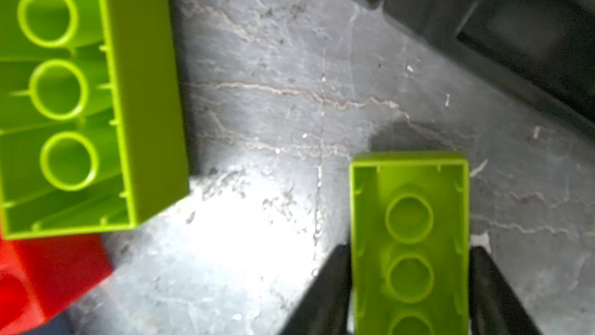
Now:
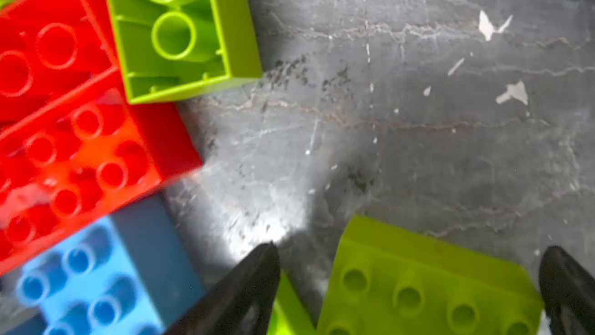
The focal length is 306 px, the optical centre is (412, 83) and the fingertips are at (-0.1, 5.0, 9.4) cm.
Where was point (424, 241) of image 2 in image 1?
out of view
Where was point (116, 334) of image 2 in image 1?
out of view
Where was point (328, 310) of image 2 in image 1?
out of view
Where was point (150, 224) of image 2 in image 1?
out of view
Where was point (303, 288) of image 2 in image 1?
out of view
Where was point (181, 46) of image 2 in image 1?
[78, 175]
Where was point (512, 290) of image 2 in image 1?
out of view
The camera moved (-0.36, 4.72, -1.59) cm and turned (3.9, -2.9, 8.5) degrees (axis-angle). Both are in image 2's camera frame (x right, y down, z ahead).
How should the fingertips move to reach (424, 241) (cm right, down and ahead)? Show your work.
In image 1: out of view, so can't triangulate
Estimated depth ≈ 10.5 cm
Right of the camera ≈ 0.4 cm
Down from the camera ≈ 5.1 cm
Offset = (right, down, depth) - fingertips = (0.4, 5.1, 10.5) - (-0.1, 5.0, 9.4) = (0.5, 0.1, 1.1) cm
Between the fingers? maybe
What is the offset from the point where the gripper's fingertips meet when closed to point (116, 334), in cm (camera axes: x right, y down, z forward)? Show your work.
In image 1: out of view, so can't triangulate
Estimated depth ≈ 9.3 cm
Right of the camera ≈ -9.1 cm
Down from the camera ≈ 7.2 cm
Offset = (right, down, depth) - fingertips = (-9.1, 7.2, 9.3) - (-0.1, 5.0, 9.4) = (-9.0, 2.2, -0.1) cm
Between the fingers? no
